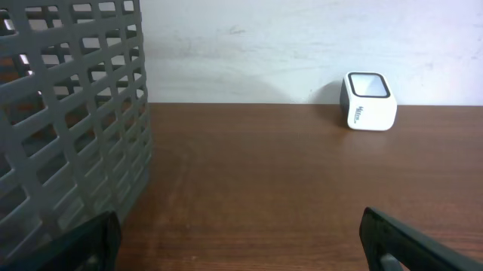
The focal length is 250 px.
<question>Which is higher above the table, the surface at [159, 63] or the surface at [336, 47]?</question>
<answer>surface at [336, 47]</answer>
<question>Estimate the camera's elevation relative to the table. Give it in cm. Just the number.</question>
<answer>24.8</answer>
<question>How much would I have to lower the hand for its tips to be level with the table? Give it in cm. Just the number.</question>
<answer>17.0</answer>
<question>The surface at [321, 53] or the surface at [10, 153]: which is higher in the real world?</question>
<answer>surface at [10, 153]</answer>
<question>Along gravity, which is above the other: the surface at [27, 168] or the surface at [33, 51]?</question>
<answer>surface at [33, 51]</answer>
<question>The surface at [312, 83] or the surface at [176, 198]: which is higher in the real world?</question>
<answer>surface at [312, 83]</answer>
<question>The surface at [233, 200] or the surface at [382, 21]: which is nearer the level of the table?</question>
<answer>surface at [233, 200]</answer>
